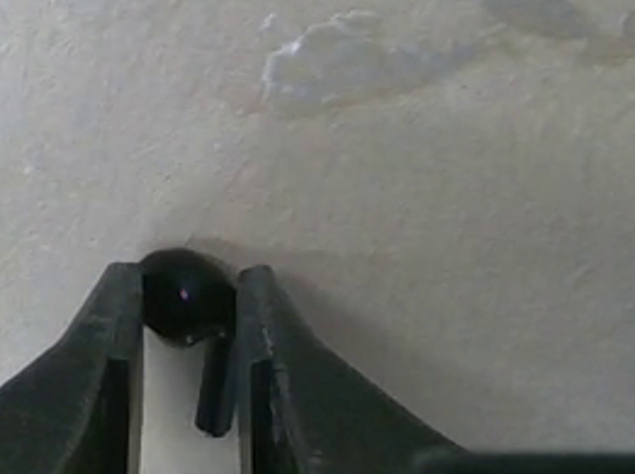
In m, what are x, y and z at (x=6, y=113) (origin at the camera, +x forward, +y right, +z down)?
(0.150, -0.051, -0.020)

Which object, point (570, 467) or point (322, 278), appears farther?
point (322, 278)

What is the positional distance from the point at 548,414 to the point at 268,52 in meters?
0.074

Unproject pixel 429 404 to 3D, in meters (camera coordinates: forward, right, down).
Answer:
(0.162, 0.018, 0.027)

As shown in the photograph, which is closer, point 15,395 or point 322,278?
point 15,395

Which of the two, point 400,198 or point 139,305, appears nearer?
point 139,305

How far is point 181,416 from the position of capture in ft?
0.533

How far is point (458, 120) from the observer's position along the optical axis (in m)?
0.151

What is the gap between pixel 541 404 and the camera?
162 mm

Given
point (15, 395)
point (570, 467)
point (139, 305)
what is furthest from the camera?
point (139, 305)

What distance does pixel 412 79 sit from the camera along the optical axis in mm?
149

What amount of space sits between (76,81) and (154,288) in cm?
3.5

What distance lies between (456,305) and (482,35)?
0.141 ft

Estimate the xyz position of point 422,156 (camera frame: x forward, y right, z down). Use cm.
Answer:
(15.2, 1.6, -1.3)

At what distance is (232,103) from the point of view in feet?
0.492

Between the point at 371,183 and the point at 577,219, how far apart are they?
0.107 feet

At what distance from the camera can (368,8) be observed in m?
0.147

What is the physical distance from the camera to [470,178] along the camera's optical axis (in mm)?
153

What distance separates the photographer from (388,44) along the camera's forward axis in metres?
0.148

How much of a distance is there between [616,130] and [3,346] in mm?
105

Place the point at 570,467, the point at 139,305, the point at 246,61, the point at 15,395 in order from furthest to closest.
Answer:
1. the point at 246,61
2. the point at 139,305
3. the point at 15,395
4. the point at 570,467

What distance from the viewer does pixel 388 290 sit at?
0.158 metres

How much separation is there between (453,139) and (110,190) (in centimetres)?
5.5
